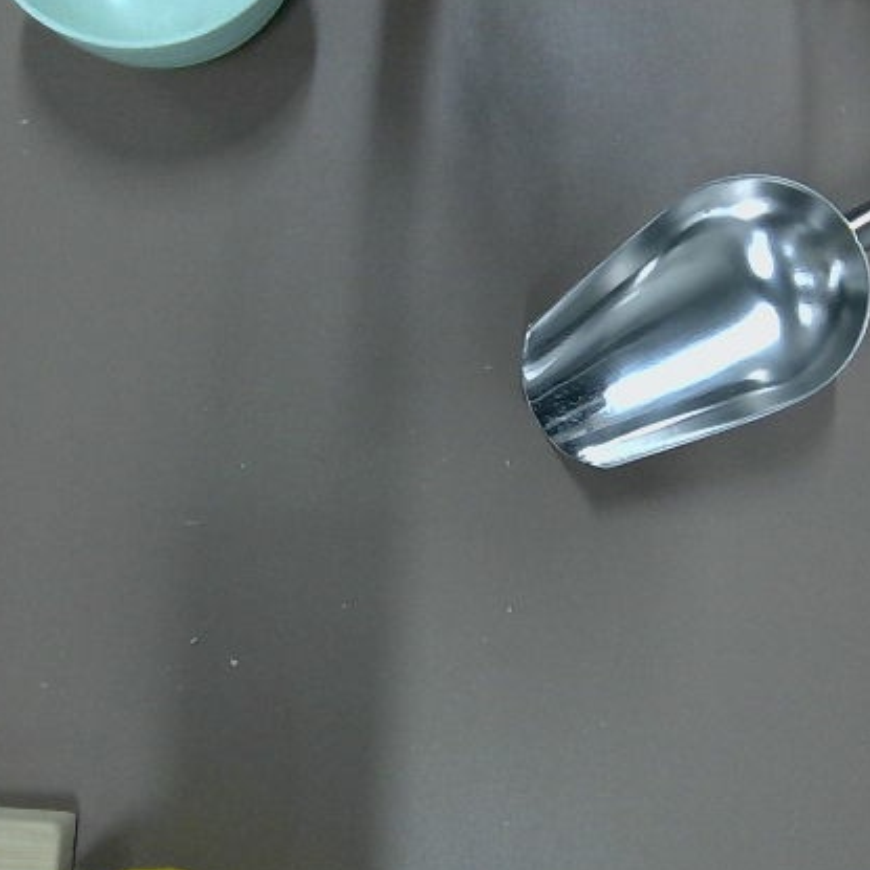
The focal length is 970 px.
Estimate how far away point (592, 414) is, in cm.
41.1
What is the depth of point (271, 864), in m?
0.399
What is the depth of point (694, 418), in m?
0.403
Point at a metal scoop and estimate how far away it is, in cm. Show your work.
Position in the image: (730, 307)
Opposite edges: (756, 177), (842, 370)
Span in the image = √((842 - 756)² + (370 - 177)²) = 211 px
Real span ≈ 8.8 cm
Depth = focal length × real span / span in the image = 970 × 8.8 / 211 = 40.5 cm
